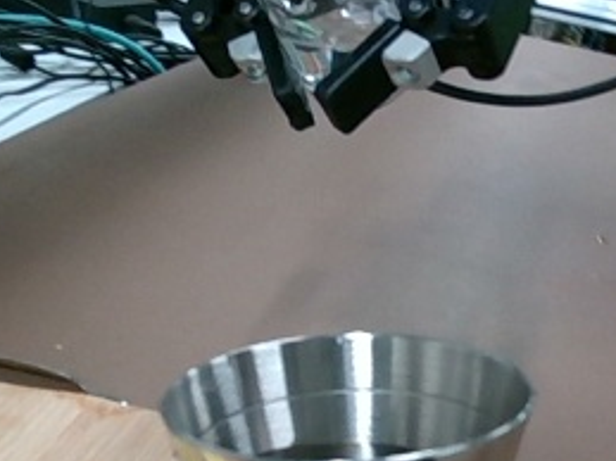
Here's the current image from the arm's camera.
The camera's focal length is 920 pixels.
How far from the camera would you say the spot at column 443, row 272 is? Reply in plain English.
From the lens, the spot at column 443, row 272 is about 0.557 meters away.
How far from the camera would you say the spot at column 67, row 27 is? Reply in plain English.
From the lens, the spot at column 67, row 27 is about 0.903 meters away.
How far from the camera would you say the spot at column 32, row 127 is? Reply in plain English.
From the lens, the spot at column 32, row 127 is about 0.709 meters away.
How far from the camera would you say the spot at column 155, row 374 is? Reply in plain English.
From the lens, the spot at column 155, row 374 is about 0.423 meters away.
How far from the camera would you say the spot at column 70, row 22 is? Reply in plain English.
From the lens, the spot at column 70, row 22 is about 0.923 meters away.
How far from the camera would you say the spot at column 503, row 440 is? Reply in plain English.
From the lens, the spot at column 503, row 440 is about 0.102 meters away.
